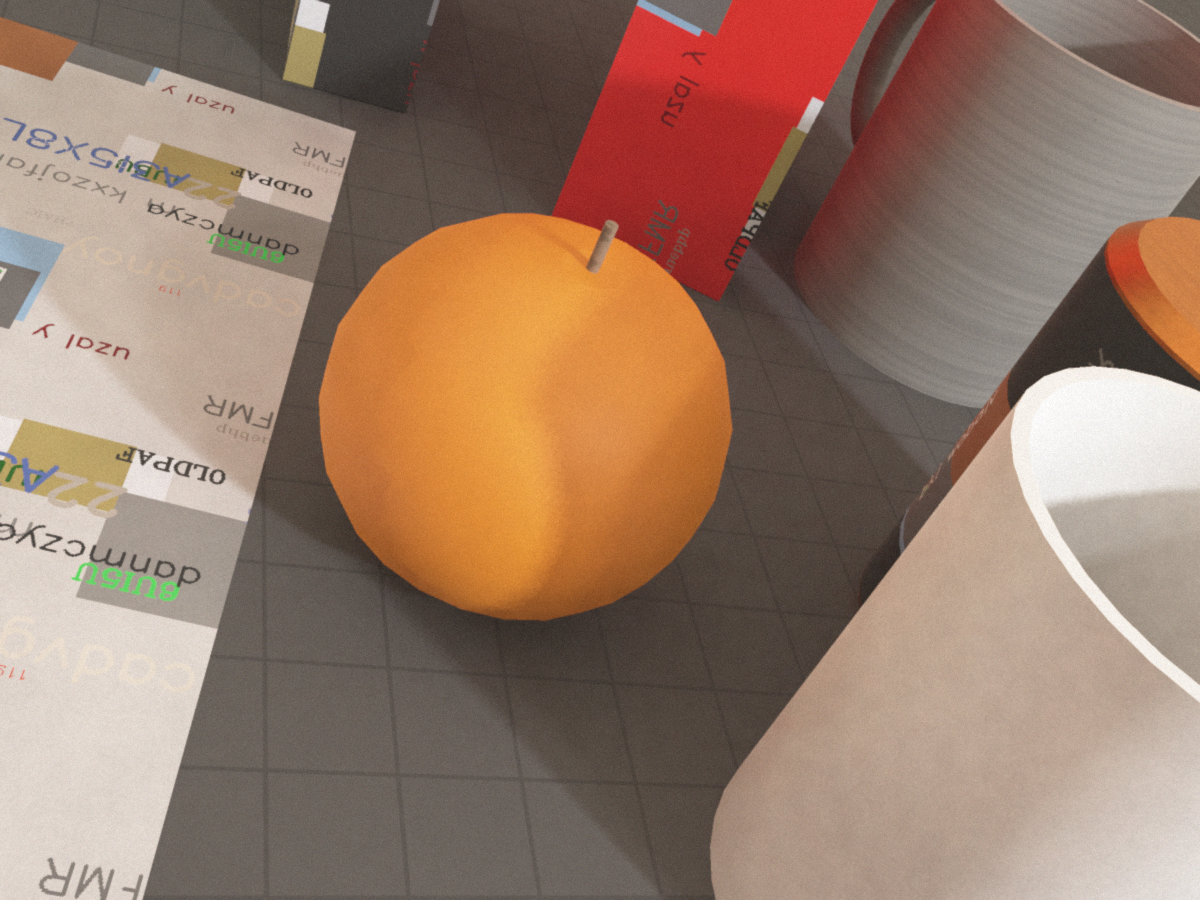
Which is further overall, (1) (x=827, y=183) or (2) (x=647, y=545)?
(1) (x=827, y=183)

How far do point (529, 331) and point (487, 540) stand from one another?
0.123ft

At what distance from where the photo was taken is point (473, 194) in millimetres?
391

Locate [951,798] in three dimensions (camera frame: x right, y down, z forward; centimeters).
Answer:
(5.2, 5.1, 19.2)

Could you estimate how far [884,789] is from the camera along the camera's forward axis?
0.664 ft

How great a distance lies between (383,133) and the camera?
397 mm

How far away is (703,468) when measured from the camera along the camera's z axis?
0.802ft

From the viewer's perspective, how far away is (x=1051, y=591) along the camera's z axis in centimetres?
17.4

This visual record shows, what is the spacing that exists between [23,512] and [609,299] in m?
0.120

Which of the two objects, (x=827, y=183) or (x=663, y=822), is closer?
(x=663, y=822)

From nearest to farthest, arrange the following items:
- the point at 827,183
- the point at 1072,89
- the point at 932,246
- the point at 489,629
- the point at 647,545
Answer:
the point at 647,545 → the point at 489,629 → the point at 1072,89 → the point at 932,246 → the point at 827,183

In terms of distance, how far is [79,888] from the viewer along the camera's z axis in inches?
8.03

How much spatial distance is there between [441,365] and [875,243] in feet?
0.659

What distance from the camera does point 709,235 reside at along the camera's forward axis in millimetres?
384

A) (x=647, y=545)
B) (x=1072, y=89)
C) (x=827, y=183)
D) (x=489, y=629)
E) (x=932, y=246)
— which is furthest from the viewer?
(x=827, y=183)

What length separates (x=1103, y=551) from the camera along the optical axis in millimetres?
244

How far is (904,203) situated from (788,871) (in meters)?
0.218

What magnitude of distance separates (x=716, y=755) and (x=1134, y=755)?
112 mm

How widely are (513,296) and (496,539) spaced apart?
4.3 cm

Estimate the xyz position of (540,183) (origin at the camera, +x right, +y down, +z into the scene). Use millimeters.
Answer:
(-19, -83, 410)

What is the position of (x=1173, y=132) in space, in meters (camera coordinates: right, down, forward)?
(0.151, -0.083, 0.344)

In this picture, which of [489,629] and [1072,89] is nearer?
[489,629]

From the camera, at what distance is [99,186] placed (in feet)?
1.082
